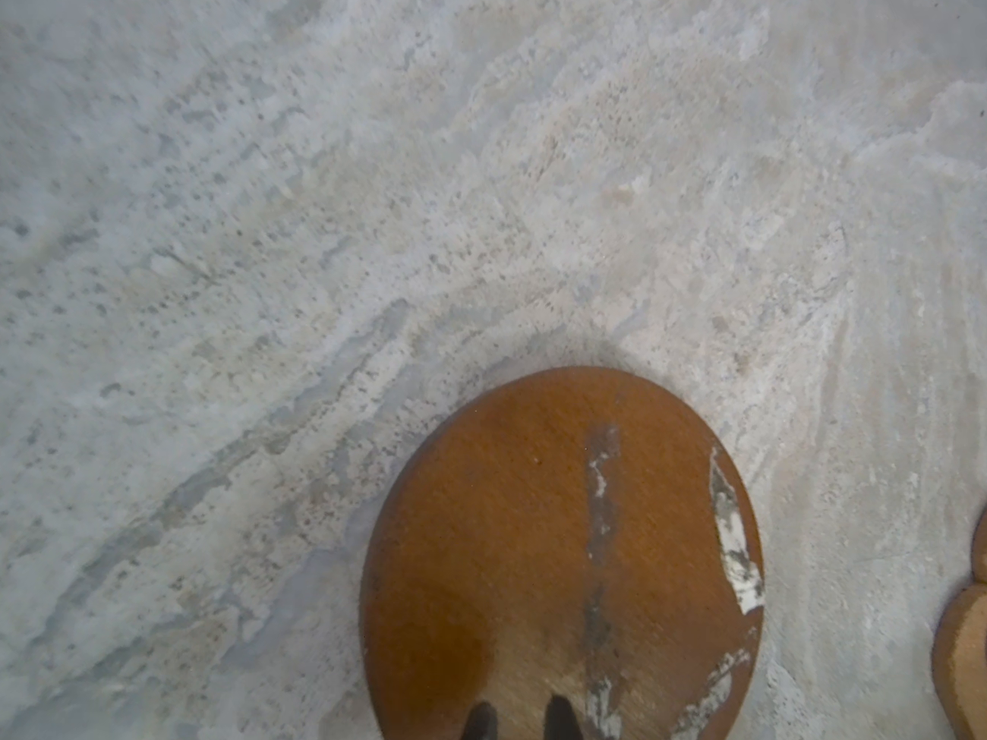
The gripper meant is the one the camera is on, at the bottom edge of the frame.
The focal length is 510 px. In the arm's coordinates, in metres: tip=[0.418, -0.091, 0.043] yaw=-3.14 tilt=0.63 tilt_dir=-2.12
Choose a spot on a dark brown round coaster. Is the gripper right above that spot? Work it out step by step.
Dark brown round coaster: pixel (566, 550)
Going straight down, the gripper lands at: (476, 690)
Offset right in the image ≈ 0.022 m
Offset up in the image ≈ 0.028 m
Image right, in the arm's axes = (cos(yaw), sin(yaw)) = (cos(-3.14), sin(-3.14)) = (-1.000, -0.002)
Image up, in the arm's axes = (-sin(yaw), cos(yaw)) = (0.002, -1.000)
Move = offset right × image right + offset up × image up = 0.022 × (-1.000, -0.002) + 0.028 × (0.002, -1.000) = (-0.022, -0.028) m
New position = tip + move = (0.418, -0.091) + (-0.022, -0.028) = (0.396, -0.119) m
Length of the move = √((-0.022)² + (-0.028)²) = 0.036 m
Lined up (within 0.02 m)? 0.036 ≥ 0.02, so no
